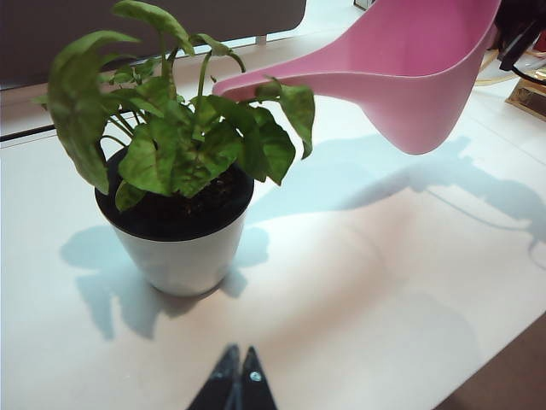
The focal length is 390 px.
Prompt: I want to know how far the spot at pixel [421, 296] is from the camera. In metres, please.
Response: 0.434 m.

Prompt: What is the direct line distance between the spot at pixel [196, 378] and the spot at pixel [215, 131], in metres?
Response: 0.226 m.

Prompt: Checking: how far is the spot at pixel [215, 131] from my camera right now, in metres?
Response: 0.266 m.

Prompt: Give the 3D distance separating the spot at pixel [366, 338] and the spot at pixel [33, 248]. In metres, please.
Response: 0.371 m.

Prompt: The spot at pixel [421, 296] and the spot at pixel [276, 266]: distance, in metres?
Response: 0.164 m.

